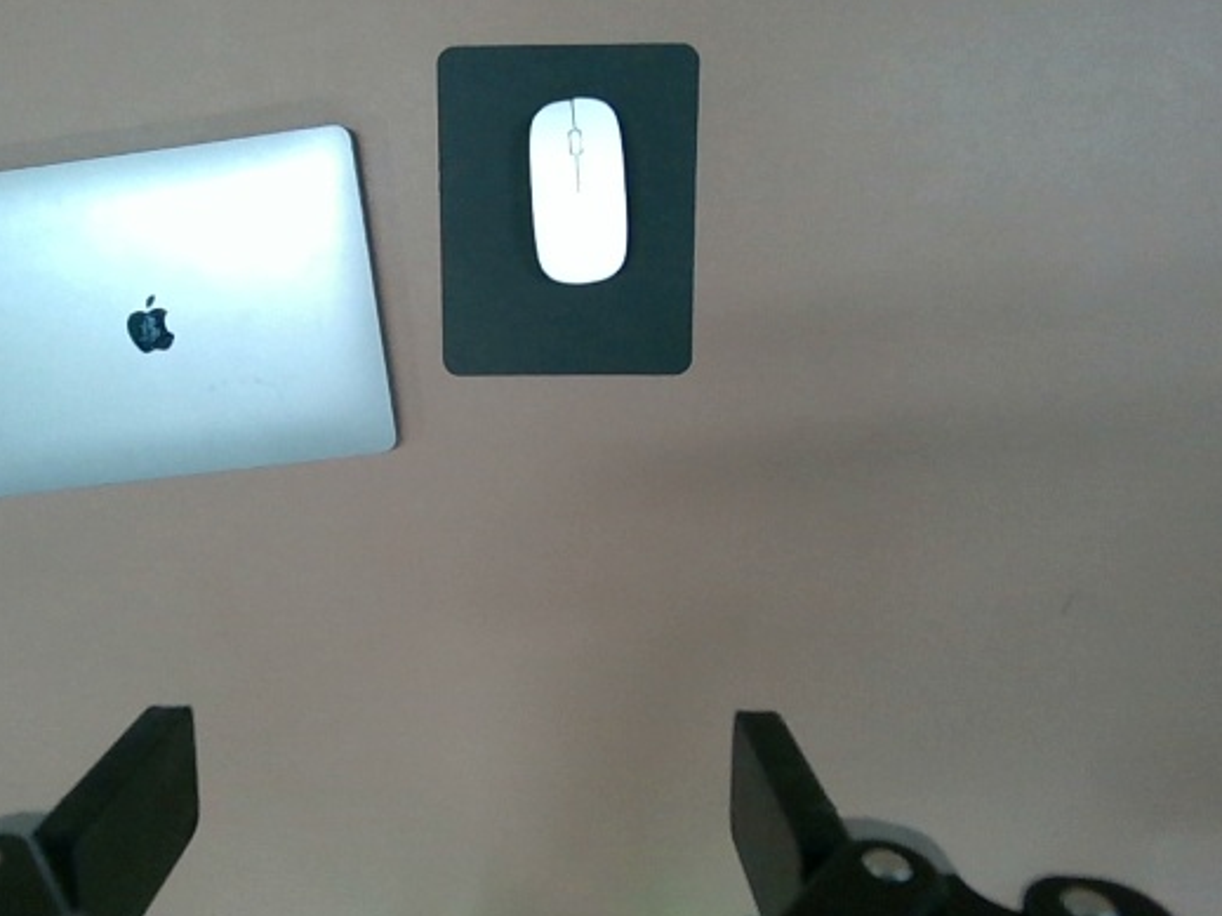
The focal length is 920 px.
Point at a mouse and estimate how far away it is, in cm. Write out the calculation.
Position in the image: (578, 196)
Endpoints: (572, 100), (585, 283)
Apparent span = √((585 - 572)² + (283 - 100)²) = 183 px
Physical span ≈ 11.2 cm
Distance from the camera = focal length · physical span / apparent span = 920 · 11.2 / 183 = 56.3 cm
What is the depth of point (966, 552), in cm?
62.8
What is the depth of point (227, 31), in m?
0.570
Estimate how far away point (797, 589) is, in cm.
63.5
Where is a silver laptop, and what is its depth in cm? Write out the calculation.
Position in the image: (149, 314)
Endpoints: (122, 157), (166, 474)
Apparent span = √((166 - 122)² + (474 - 157)²) = 320 px
Physical span ≈ 21.0 cm
Distance from the camera = focal length · physical span / apparent span = 920 · 21.0 / 320 = 60.4 cm
